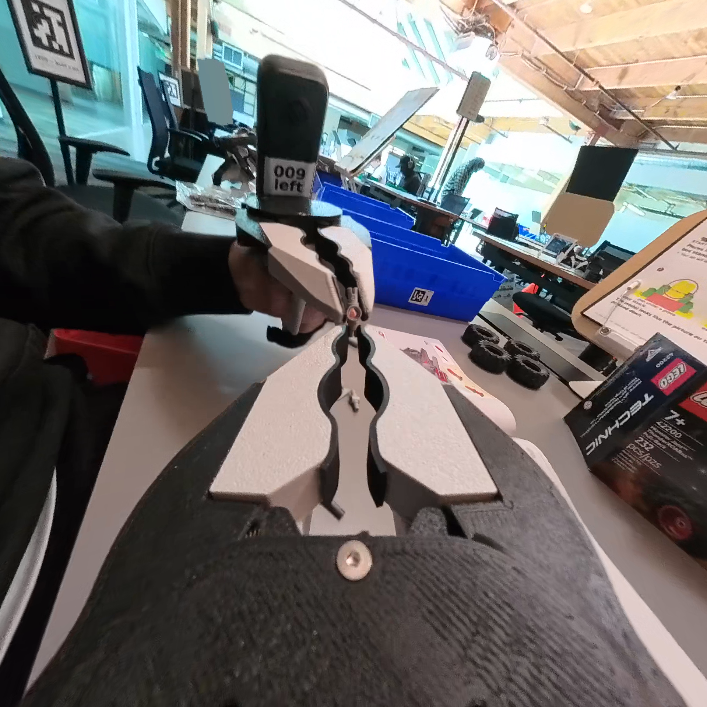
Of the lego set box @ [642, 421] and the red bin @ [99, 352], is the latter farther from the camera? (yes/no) yes
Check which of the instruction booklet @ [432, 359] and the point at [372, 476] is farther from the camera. instruction booklet @ [432, 359]
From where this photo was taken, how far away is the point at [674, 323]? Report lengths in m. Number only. 0.37
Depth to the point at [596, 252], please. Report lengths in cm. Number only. 217
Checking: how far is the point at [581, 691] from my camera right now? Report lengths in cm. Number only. 4
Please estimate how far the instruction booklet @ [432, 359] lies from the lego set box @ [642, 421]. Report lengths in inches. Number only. 8
